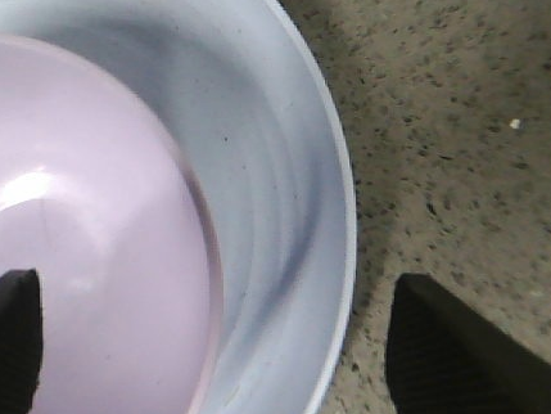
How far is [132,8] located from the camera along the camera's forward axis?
19.9cm

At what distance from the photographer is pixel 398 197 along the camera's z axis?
0.20m

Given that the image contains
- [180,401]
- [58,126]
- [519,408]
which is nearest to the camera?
[519,408]

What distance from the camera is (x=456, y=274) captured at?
20.2 centimetres

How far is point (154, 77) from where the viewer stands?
7.94 inches

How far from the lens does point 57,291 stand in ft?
0.62

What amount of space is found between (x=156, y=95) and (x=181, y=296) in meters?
0.07

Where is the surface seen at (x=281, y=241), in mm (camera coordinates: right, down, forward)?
(2, 10, 194)

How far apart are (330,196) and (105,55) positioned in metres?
0.09

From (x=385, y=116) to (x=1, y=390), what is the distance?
14.5cm

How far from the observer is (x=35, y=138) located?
0.620 feet

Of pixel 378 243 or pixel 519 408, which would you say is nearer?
pixel 519 408

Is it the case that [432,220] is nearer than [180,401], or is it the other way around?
[180,401]

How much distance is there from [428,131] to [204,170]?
0.235ft

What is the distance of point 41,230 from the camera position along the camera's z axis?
0.19 metres

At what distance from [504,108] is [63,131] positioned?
136 millimetres

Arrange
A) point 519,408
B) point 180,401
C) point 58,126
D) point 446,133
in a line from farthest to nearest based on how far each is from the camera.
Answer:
point 446,133 → point 58,126 → point 180,401 → point 519,408

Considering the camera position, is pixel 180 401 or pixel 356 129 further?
pixel 356 129

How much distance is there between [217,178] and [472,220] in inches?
3.10

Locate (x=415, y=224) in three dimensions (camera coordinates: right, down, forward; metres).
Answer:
(0.043, 0.005, 0.203)

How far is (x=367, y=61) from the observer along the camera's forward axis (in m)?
0.21

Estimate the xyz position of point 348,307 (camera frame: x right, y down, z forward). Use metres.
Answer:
(0.019, 0.026, 0.174)

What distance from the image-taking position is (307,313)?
186mm
